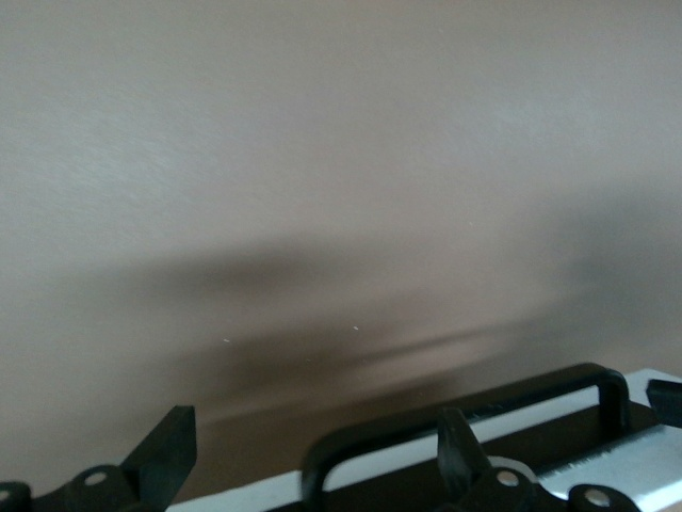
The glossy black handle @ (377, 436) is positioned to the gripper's right.
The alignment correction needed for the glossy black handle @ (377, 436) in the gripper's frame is 2.8 cm to the right and 3.8 cm down.
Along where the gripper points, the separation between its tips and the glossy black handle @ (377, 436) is 5.5 cm.
